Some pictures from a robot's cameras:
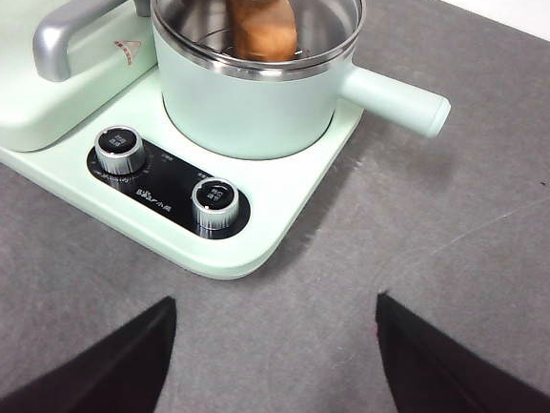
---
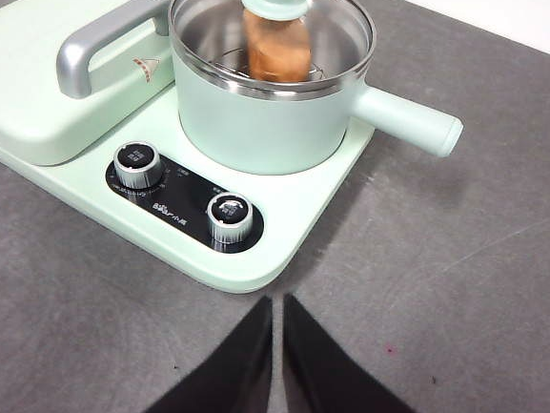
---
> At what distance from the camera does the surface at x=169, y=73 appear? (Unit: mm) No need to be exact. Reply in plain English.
From the viewpoint of this photo, the surface at x=169, y=73 is 392 mm away.
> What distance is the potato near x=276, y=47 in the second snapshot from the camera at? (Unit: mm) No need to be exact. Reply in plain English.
The distance between the lens and the potato near x=276, y=47 in the second snapshot is 328 mm.
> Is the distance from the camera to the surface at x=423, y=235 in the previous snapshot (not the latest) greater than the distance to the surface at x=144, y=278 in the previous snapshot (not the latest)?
Yep.
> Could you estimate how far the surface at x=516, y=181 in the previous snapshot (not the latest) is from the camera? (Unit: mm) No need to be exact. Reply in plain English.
Relative to the camera, the surface at x=516, y=181 in the previous snapshot (not the latest) sits at a depth of 443 mm.
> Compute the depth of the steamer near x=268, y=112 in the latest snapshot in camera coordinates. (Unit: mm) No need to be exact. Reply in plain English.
The steamer near x=268, y=112 in the latest snapshot lies at roughly 298 mm from the camera.
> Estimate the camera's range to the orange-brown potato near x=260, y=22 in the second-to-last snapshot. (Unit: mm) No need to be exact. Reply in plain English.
The camera sees the orange-brown potato near x=260, y=22 in the second-to-last snapshot at a depth of 319 mm.
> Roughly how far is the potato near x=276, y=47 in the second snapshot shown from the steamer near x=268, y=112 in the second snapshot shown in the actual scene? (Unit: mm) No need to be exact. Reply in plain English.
The distance separating the potato near x=276, y=47 in the second snapshot shown and the steamer near x=268, y=112 in the second snapshot shown is roughly 63 mm.
